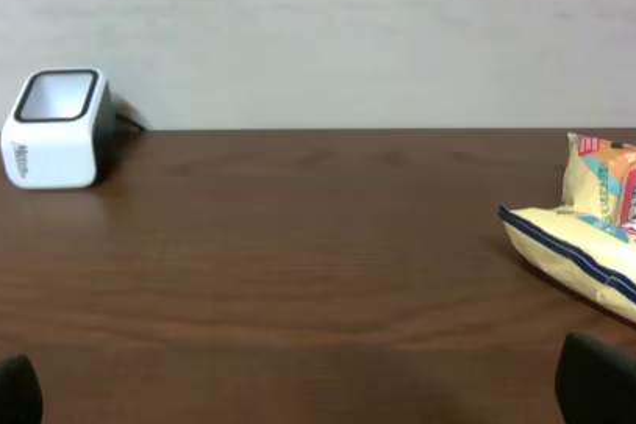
[request] Report the distance the snack bag @ column 614, row 241 lies ahead of the fingertips along the gripper's heading.
[reply] 0.22 meters
[request] Relative to where the hand is now, is the snack bag @ column 614, row 241 left or right?
[reply] Right
